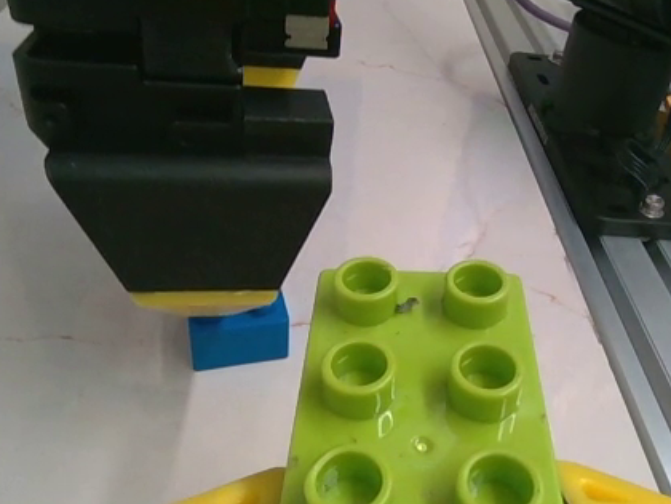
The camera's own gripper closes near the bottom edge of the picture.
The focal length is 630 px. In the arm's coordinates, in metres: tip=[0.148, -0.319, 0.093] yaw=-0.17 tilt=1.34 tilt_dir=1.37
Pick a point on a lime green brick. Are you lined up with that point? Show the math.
Lime green brick: pixel (414, 364)
Going straight down, the gripper lands at: (421, 500)
Offset right in the picture: about -0.005 m
Offset up in the picture: about 0.004 m
Picture right, in the arm's axes = (cos(yaw), sin(yaw)) = (cos(-0.17), sin(-0.17)) = (0.986, -0.169)
Picture up, in the arm's axes = (-sin(yaw), cos(yaw)) = (0.169, 0.986)
Move = offset right * picture right + offset up * picture up = -0.005 * (0.986, -0.169) + 0.004 * (0.169, 0.986) = (-0.004, 0.005) m
Target = tip + move = (0.148, -0.319) + (-0.004, 0.005) = (0.144, -0.314) m
Length of the move = sqrt((-0.004)^2 + 0.005^2) = 0.006 m
Lined up (within 0.02 m)? 0.006 < 0.02, so yes
